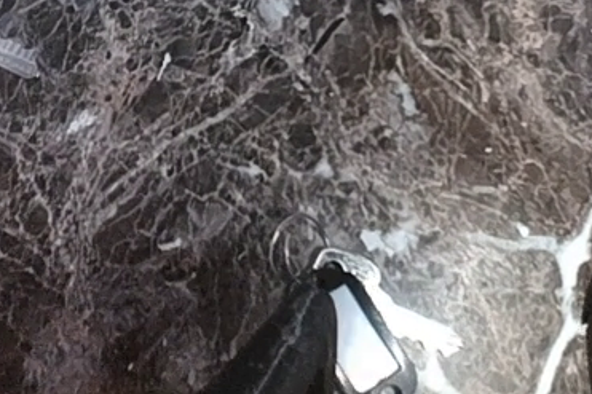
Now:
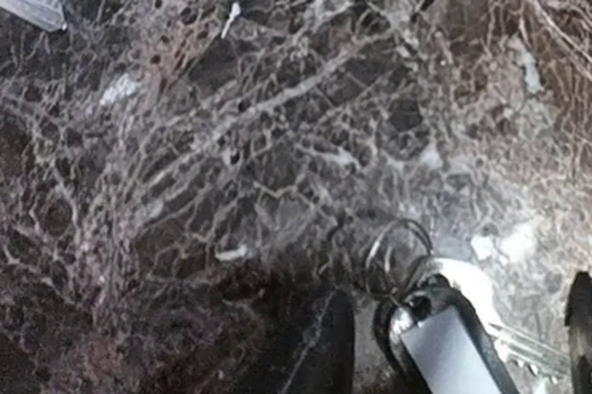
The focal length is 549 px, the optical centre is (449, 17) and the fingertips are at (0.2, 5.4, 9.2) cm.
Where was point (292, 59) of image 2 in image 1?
[212, 95]
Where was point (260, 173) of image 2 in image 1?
[190, 182]
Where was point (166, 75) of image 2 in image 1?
[116, 110]
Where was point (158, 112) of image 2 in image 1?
[111, 138]
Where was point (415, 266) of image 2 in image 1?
[315, 254]
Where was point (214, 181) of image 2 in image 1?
[155, 189]
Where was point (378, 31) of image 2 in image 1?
[279, 71]
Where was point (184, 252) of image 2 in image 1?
[133, 244]
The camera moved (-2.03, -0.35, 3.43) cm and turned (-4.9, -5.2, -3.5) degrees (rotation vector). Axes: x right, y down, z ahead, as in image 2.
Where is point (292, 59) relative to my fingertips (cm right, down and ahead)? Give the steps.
Match in image 1: (212, 95)
Lens distortion: too large to triangulate
Depth ≈ 11.7 cm
Right of the camera = (x − centre x) × depth ÷ focal length = (292 − 449) × 11.7 ÷ 549 = -3.3 cm
Down from the camera = (y − centre y) × depth ÷ focal length = (59 − 17) × 11.7 ÷ 549 = 0.9 cm
From the fingertips = (right, down, depth) − fingertips = (-3.3, 0.9, 11.7) − (0.2, 5.4, 9.2) = (-3.5, -4.5, 2.5) cm
Is that point where the fingertips would close? no
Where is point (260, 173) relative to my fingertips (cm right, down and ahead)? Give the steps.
Match in image 1: (190, 182)
Lens distortion: too large to triangulate
Depth ≈ 10.5 cm
Right of the camera ≈ -3.9 cm
Down from the camera ≈ 3.2 cm
From the fingertips = (right, down, depth) − fingertips = (-3.9, 3.2, 10.5) − (0.2, 5.4, 9.2) = (-4.1, -2.2, 1.3) cm
Is that point where the fingertips would close? no
